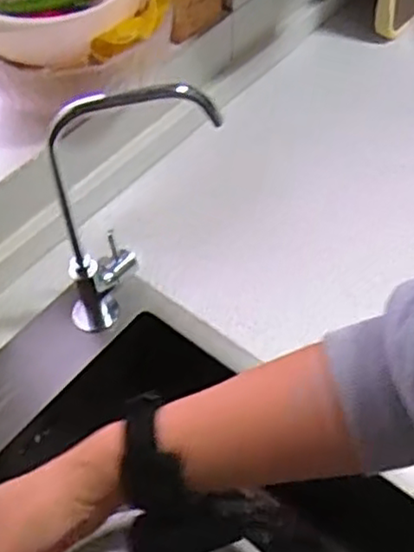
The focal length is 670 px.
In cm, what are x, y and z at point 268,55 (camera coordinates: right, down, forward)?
(8.0, -28.3, 86.6)

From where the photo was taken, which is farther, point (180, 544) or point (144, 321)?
point (144, 321)

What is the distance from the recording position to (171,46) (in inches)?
28.66

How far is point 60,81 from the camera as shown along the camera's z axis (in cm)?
59.2

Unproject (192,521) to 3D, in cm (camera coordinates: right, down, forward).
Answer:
(-0.8, 14.4, 39.4)

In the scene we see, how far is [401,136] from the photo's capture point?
0.919 metres

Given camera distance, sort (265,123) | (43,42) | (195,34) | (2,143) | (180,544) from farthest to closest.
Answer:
1. (265,123)
2. (195,34)
3. (2,143)
4. (43,42)
5. (180,544)

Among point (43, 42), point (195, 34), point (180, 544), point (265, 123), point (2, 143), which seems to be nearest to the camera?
point (180, 544)

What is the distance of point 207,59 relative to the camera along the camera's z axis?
80.8cm

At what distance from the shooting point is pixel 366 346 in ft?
1.113

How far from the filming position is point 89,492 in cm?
38.1

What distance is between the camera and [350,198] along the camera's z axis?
999 mm

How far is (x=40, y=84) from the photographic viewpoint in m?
0.598

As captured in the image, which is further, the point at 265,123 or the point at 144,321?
the point at 265,123

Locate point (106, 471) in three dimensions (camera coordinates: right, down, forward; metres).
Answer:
(-0.056, 0.110, 0.380)

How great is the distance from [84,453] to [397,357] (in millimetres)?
185

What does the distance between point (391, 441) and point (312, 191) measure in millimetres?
692

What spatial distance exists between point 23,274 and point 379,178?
53.9cm

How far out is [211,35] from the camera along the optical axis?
30.92 inches

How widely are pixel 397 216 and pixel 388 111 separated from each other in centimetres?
18.1

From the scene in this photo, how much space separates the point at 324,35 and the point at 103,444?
0.680m

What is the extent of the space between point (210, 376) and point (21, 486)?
0.258 metres
